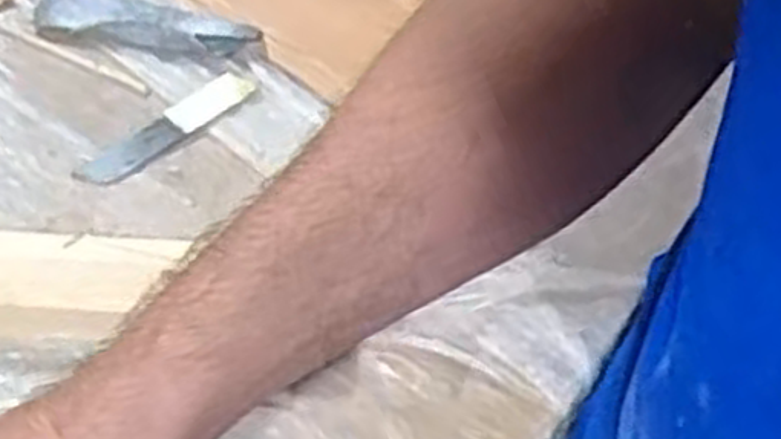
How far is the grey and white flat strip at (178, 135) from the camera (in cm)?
58.1
